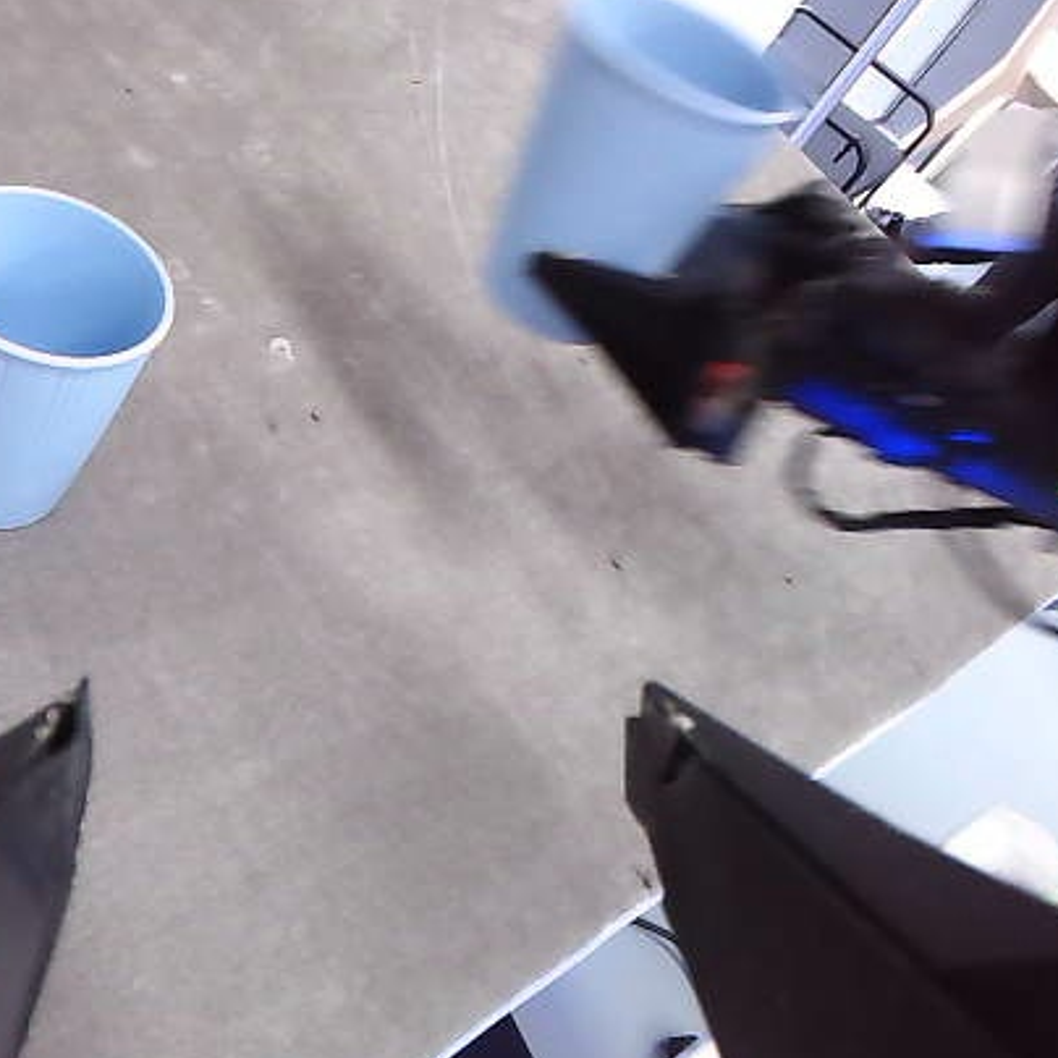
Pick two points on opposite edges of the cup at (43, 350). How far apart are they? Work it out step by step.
Physical span ≈ 11.7 cm
Edge pixels: (43, 189), (43, 514)
Span in pixels = 514 - 189 = 325 px
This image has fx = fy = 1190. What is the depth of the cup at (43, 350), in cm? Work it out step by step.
Distance = focal length × physical span / span in pixels = 1190 × 11.7 / 325 = 42.8 cm
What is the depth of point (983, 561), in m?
0.72
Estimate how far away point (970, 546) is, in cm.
72.2
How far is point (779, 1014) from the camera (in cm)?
9.8
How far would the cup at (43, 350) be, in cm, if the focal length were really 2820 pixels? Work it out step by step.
Distance = focal length × physical span / span in pixels = 2820 × 11.7 / 325 = 101.5 cm
